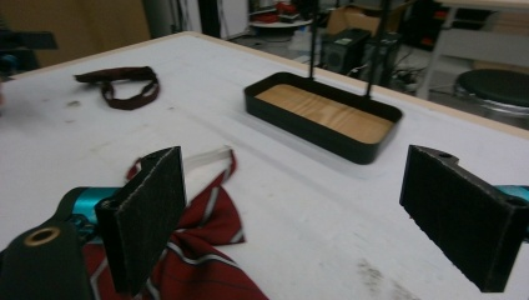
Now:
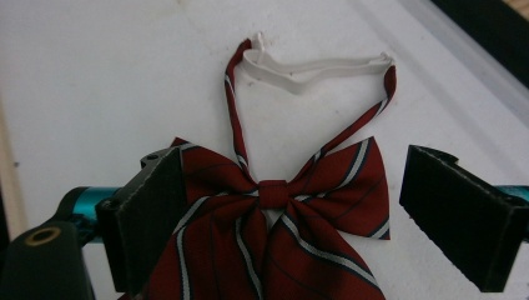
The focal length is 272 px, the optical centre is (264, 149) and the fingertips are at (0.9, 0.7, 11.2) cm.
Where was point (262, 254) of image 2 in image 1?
[158, 273]
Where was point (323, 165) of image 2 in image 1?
[190, 209]
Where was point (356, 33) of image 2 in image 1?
[211, 140]
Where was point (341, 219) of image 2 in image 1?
[209, 236]
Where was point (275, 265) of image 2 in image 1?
[169, 277]
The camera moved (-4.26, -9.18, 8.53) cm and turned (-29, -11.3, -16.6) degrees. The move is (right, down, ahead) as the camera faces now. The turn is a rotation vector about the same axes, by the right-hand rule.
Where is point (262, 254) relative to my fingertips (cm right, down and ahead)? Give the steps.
In image 1: (158, 273)
Lens distortion: small
Without the rotation = (158, 273) rotated by (29, 11.3, 16.6) degrees = (213, 103)
Shift in y = 103 − 254 = -151 px
Pixels from centre = 103 − 149 = -46 px
Depth = (focal length × move down − pixels from centre × move ahead) ÷ shift = (272 × (-9.18) − (-46) × 8.53) ÷ (-151) = (-2496.96 − (-392.38)) ÷ (-151) = -2104.58 ÷ (-151) = 13.9 cm
Right of the camera = (x − centre x) × depth ÷ focal length = (262 − 264) × 13.9 ÷ 272 = -0.1 cm
Down from the camera = (y − centre y) × depth ÷ focal length = (254 − 149) × 13.9 ÷ 272 = 5.4 cm
From the fingertips = (right, down, depth) − fingertips = (-0.1, 5.4, 13.9) − (0.9, 0.7, 11.2) = (-1.0, 4.7, 2.7) cm
Between the fingers? no
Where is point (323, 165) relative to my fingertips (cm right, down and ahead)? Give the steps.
In image 1: (190, 209)
Lens distortion: small
Without the rotation = (190, 209) rotated by (29, 11.3, 16.6) degrees = (251, 54)
Shift in y = 54 − 165 = -111 px
Pixels from centre = 54 − 149 = -95 px
Depth = (focal length × move down − pixels from centre × move ahead) ÷ shift = (272 × (-9.18) − (-95) × 8.53) ÷ (-111) = (-2496.96 − (-810.35)) ÷ (-111) = -1686.61 ÷ (-111) = 15.2 cm
Right of the camera = (x − centre x) × depth ÷ focal length = (323 − 264) × 15.2 ÷ 272 = 3.3 cm
Down from the camera = (y − centre y) × depth ÷ focal length = (165 − 149) × 15.2 ÷ 272 = 0.9 cm
From the fingertips = (right, down, depth) − fingertips = (3.3, 0.9, 15.2) − (0.9, 0.7, 11.2) = (2.4, 0.2, 4.0) cm
Between the fingers? no
